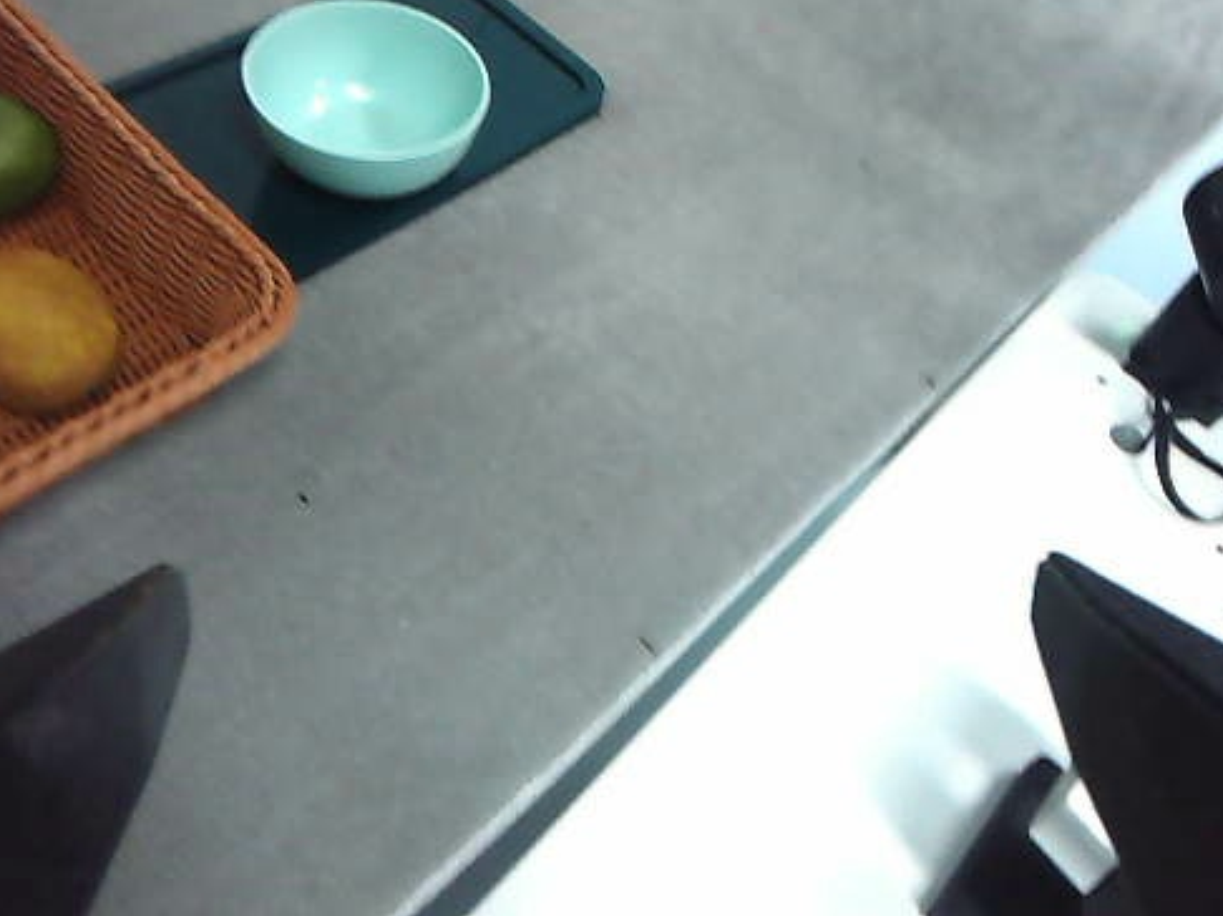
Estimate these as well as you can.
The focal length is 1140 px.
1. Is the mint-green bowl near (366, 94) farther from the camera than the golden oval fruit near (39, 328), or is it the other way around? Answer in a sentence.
Of the two, the mint-green bowl near (366, 94) and the golden oval fruit near (39, 328), the farther is the mint-green bowl.
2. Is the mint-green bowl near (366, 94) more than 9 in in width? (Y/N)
N
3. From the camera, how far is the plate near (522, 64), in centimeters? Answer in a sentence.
The estimated depth of the plate near (522, 64) from the camera is 68.9 cm.
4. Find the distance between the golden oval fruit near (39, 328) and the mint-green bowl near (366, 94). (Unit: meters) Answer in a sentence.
distance from the golden oval fruit near (39, 328) to the mint-green bowl near (366, 94) is roughly 0.235 m
